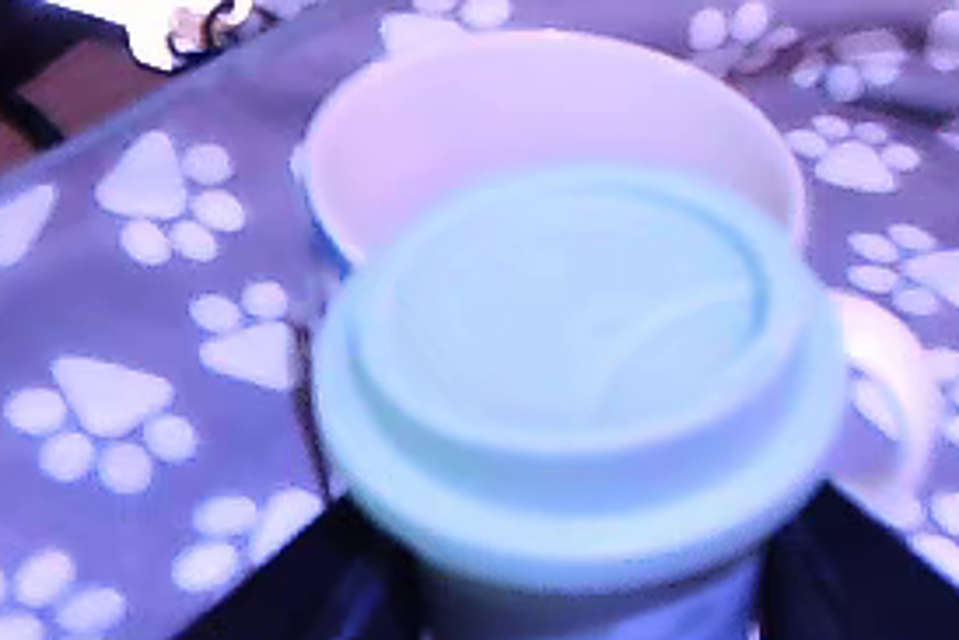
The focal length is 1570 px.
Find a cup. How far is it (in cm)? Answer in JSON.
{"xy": [582, 379], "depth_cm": 10.2}
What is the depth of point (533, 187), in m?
0.118
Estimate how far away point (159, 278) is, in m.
0.338
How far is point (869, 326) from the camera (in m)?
0.249
